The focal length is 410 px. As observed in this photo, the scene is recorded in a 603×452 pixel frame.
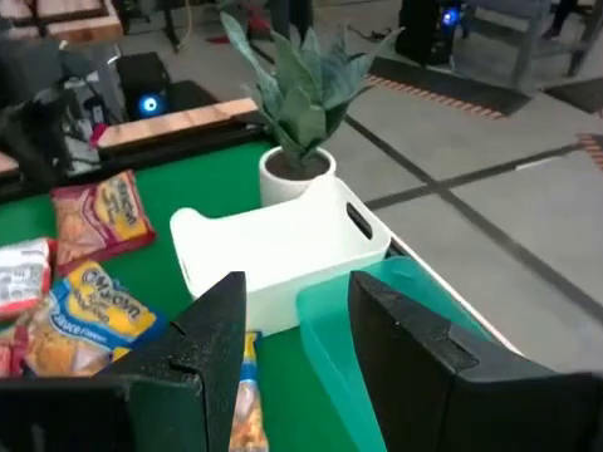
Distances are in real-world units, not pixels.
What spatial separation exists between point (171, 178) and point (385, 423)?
59.0cm

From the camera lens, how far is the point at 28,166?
1.220ft

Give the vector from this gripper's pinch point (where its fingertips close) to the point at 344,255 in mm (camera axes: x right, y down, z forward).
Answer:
(44, 13, 340)

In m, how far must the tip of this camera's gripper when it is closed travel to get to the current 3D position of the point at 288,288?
0.254

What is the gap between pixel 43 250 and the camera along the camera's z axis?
0.459m

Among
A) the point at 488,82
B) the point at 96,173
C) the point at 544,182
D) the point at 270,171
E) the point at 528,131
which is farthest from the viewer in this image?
the point at 488,82

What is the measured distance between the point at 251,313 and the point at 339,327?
0.090 metres

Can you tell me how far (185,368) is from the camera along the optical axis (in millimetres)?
59

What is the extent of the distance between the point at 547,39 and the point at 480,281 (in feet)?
8.773

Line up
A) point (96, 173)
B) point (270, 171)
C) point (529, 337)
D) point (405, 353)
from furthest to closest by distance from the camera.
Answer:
point (529, 337), point (96, 173), point (270, 171), point (405, 353)

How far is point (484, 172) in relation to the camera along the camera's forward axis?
2.309m

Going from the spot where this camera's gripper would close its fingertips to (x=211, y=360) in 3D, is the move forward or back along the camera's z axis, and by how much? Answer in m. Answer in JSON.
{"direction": "back", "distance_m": 0.044}

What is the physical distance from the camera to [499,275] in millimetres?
1705

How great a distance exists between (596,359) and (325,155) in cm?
138.9

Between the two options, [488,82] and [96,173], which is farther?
[488,82]

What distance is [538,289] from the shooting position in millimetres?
1645

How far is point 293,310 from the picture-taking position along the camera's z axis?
0.390m

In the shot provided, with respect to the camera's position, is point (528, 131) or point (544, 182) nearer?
point (544, 182)

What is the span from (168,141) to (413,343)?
711 millimetres

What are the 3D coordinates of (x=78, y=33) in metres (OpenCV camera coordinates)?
(-0.844, -0.730, 1.477)

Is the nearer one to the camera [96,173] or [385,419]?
[385,419]

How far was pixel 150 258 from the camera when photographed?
484 mm

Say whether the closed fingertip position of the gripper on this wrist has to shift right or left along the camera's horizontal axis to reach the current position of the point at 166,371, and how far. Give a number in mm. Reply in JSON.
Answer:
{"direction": "left", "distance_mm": 21}

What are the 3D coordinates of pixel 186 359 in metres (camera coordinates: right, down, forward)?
(-0.018, 0.021, 0.062)

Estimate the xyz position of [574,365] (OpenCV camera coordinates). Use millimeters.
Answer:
(878, 453, 1392)

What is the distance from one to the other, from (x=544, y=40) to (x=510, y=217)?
7.060ft

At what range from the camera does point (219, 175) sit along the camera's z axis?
0.630m
